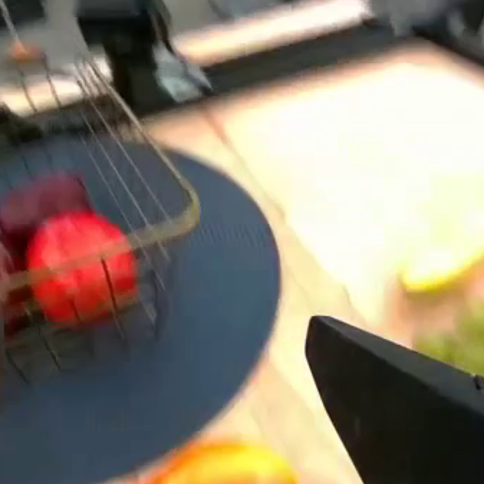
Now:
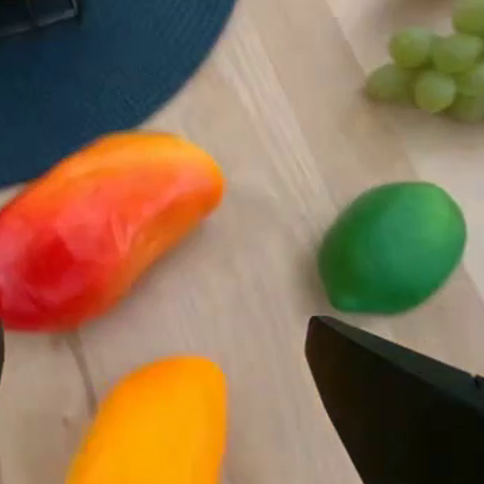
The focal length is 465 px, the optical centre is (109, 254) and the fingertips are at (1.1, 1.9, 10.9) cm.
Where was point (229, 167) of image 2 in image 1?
[297, 454]
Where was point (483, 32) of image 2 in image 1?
out of view
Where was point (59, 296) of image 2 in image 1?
out of view
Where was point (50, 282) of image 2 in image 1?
out of view
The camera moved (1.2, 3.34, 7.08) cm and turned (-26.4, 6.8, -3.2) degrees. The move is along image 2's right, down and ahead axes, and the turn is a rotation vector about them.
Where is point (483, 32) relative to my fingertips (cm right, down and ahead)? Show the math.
Same point in image 1: out of view, so can't triangulate
Depth by eye ≈ 20.6 cm
Right of the camera ≈ 16.8 cm
Down from the camera ≈ -10.0 cm
Offset = (right, down, depth) - fingertips = (16.8, -10.0, 20.6) - (1.1, 1.9, 10.9) = (15.7, -11.9, 9.7) cm
If I closed now, would that point be between the fingertips? no
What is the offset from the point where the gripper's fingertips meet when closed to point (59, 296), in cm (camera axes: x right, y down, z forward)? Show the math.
Same point in image 1: out of view, so can't triangulate
Depth by eye ≈ 17.7 cm
Right of the camera = (x - centre x) · depth / focal length = (59 - 109) · 17.7 / 465 = -1.9 cm
Down from the camera = (y - centre y) · depth / focal length = (296 - 254) · 17.7 / 465 = 1.6 cm
Offset = (right, down, depth) - fingertips = (-1.9, 1.6, 17.7) - (1.1, 1.9, 10.9) = (-3.0, -0.3, 6.8) cm
If I closed now, would that point be between the fingertips? no
